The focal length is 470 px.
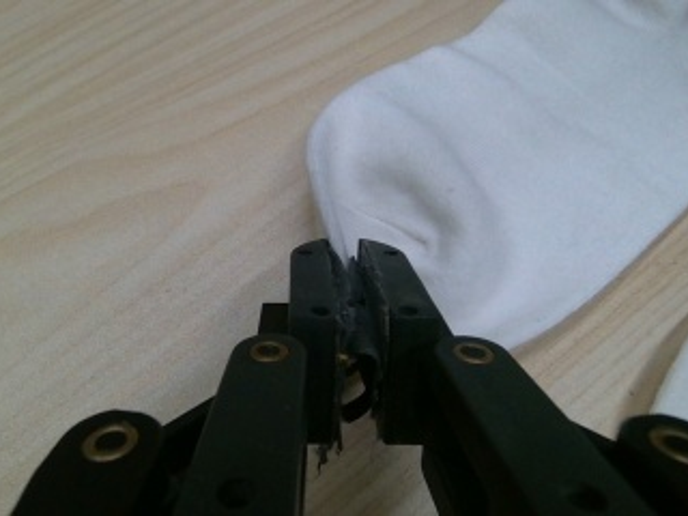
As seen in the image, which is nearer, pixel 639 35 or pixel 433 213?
pixel 433 213

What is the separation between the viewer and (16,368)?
0.337 feet

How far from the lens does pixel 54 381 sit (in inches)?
4.03

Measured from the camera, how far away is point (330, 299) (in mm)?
79

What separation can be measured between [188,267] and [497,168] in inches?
3.19

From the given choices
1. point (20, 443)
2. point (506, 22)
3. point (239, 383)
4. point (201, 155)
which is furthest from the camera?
point (506, 22)

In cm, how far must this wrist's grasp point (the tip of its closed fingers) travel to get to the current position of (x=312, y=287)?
3.2

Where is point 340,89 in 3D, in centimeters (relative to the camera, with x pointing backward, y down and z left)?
(-14.3, -5.2, 0.1)

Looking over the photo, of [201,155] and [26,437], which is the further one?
[201,155]

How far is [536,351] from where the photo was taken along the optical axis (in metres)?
0.107

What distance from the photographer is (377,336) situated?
8.2 centimetres

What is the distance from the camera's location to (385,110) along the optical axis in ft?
0.393

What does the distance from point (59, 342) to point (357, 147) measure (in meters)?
0.086

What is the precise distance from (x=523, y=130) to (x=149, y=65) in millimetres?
113

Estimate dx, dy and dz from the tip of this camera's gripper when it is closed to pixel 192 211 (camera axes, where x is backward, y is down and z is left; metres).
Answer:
(-0.009, -0.020, 0.041)

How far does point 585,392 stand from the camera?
0.365 feet

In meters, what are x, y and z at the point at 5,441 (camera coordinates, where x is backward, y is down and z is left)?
(-0.096, 0.041, 0.075)

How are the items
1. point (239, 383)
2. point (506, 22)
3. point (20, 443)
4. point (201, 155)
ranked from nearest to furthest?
point (239, 383) < point (20, 443) < point (201, 155) < point (506, 22)

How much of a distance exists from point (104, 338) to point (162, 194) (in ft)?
0.135

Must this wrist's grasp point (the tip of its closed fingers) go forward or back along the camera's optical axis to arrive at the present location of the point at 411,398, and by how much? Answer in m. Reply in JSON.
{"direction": "back", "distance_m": 0.037}

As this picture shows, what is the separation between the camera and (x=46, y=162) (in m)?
0.126

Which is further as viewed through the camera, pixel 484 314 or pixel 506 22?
pixel 506 22

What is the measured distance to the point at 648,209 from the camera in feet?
0.435

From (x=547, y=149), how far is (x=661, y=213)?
0.038 metres

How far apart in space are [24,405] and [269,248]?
0.067 metres

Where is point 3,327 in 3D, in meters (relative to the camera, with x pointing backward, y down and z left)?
(-0.106, 0.017, 0.083)

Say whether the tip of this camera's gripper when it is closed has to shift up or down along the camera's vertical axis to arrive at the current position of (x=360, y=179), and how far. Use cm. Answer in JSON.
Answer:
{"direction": "up", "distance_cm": 2.6}
